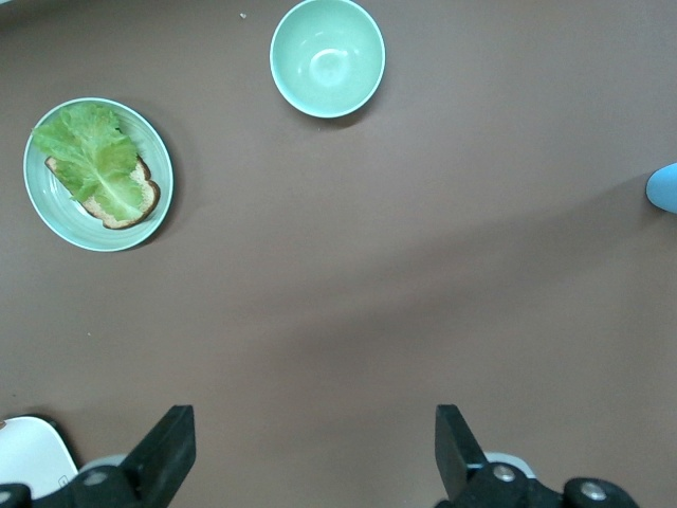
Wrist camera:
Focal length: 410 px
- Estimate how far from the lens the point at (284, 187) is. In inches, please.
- 21.8 in.
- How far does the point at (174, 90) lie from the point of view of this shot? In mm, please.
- 538 mm.
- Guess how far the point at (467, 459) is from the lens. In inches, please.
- 4.5 in.
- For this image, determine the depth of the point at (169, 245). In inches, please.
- 22.5 in.
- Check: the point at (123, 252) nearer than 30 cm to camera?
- No.
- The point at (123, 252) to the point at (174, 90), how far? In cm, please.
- 23.4 cm.
